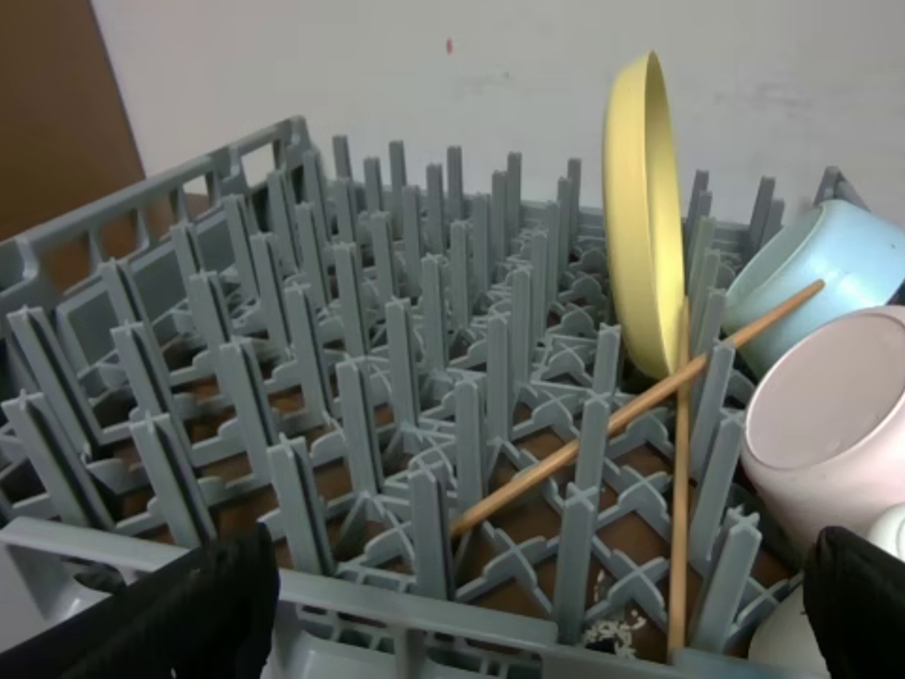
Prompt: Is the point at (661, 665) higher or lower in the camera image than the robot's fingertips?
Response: Lower

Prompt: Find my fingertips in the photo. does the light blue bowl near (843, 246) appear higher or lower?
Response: Higher

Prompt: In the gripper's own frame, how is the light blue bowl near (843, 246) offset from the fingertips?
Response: 155 mm to the right, 22 mm down and 233 mm forward

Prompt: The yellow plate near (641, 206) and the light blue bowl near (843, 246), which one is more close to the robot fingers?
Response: The yellow plate

